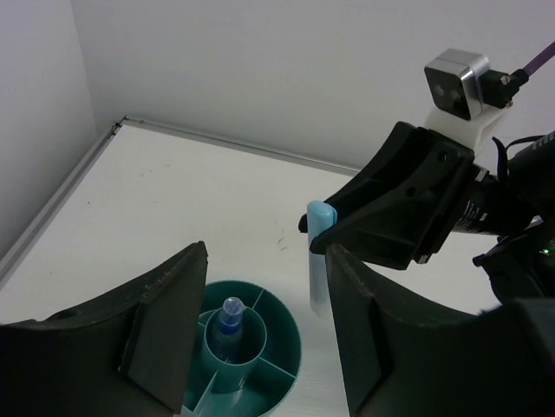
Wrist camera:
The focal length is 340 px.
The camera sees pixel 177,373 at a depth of 11 cm.
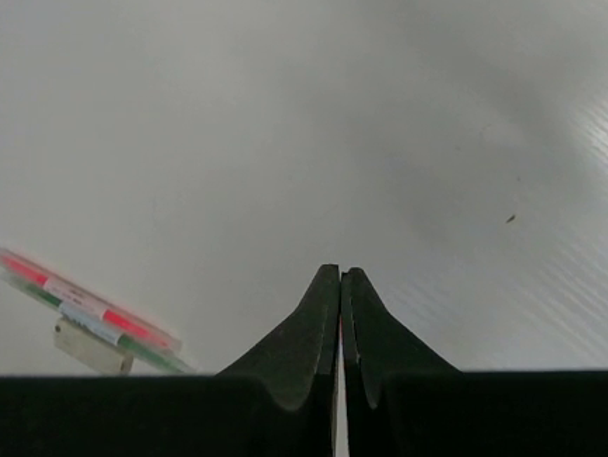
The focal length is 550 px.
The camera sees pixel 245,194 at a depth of 30 cm.
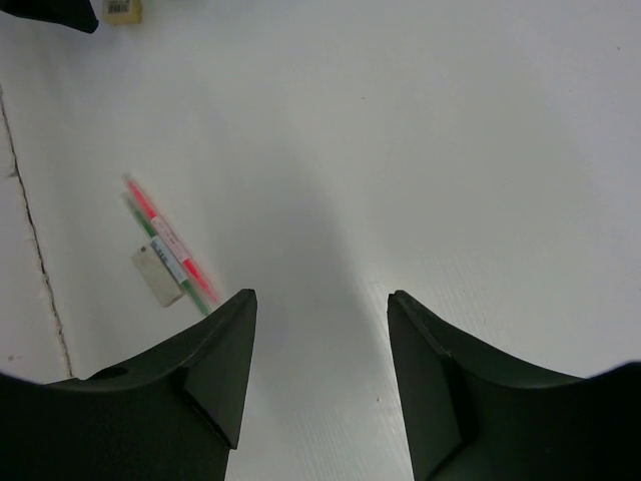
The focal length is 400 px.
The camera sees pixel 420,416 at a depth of 10 cm.
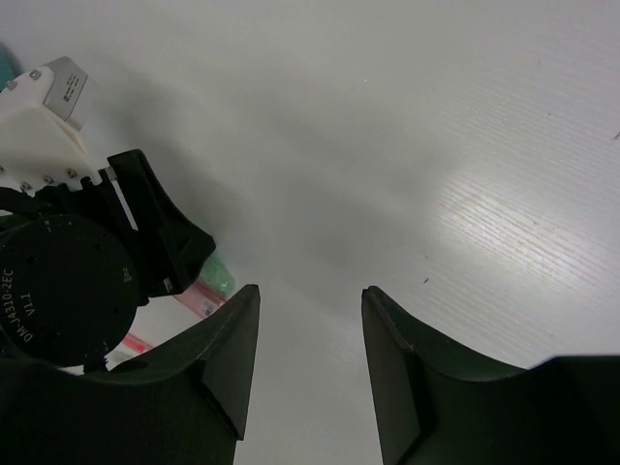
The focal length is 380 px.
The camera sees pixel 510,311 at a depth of 29 cm.
